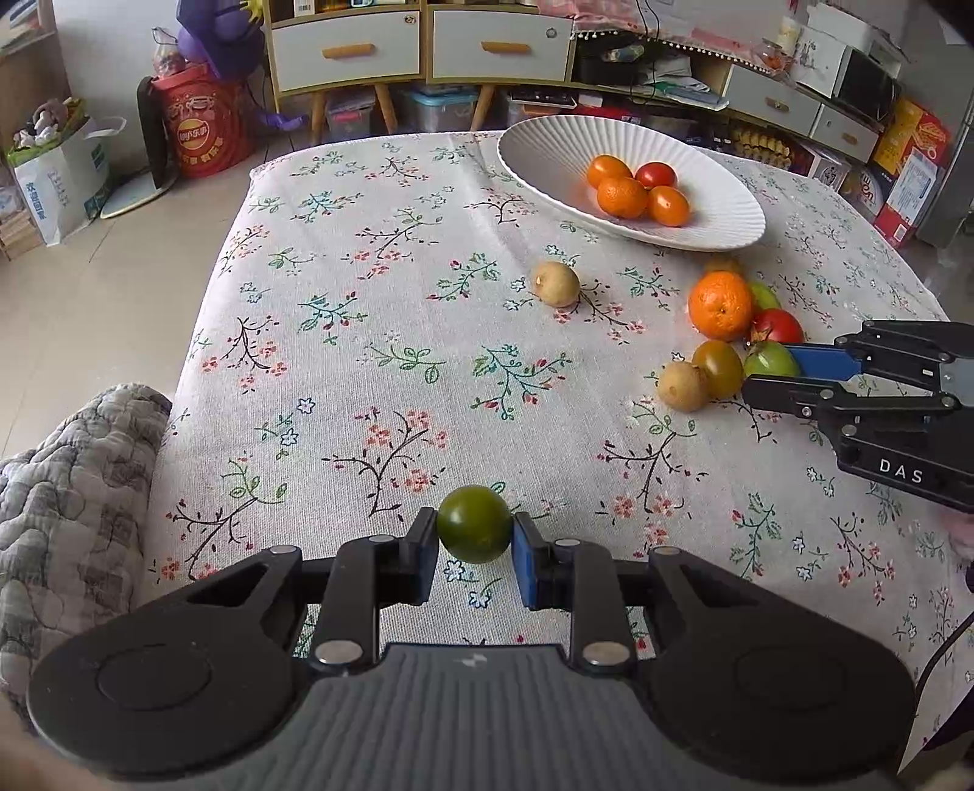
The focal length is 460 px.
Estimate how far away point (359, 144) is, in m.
0.367
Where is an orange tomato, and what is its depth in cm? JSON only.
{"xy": [603, 166], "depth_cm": 30.0}
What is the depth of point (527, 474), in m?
0.194
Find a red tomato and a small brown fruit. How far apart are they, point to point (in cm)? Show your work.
Red tomato: at (772, 325), depth ~ 21.9 cm
Small brown fruit: at (556, 281), depth ~ 23.8 cm
Difference across the image ~ 13.1 cm
Depth difference = 23.8 - 21.9 = 1.9 cm
Total distance = sqrt(difference across the image**2 + depth difference**2) = sqrt(13.1**2 + 1.9**2) = 13.2 cm
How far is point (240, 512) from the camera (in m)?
0.175
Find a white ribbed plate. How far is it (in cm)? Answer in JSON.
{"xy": [549, 152], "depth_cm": 31.8}
